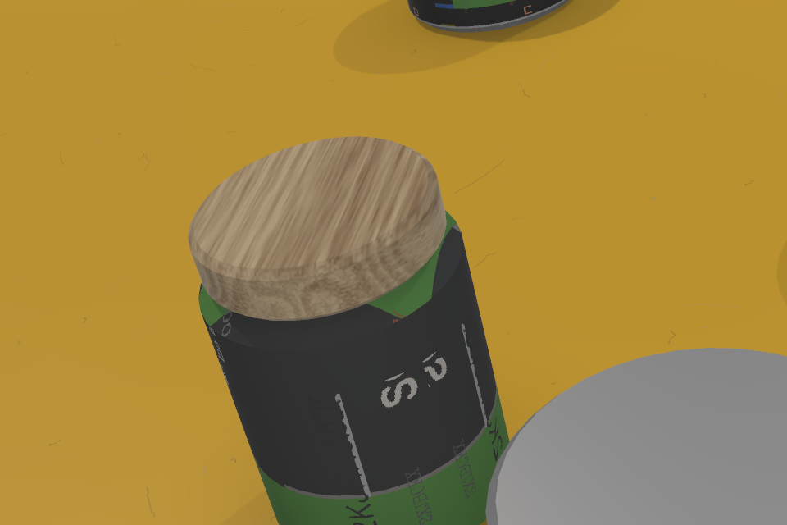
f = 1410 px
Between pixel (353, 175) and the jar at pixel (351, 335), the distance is 4 centimeters.
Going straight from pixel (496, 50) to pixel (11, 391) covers 26 centimeters.
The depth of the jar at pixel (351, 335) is 33 centimeters.
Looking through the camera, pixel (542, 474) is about 23 centimeters away.
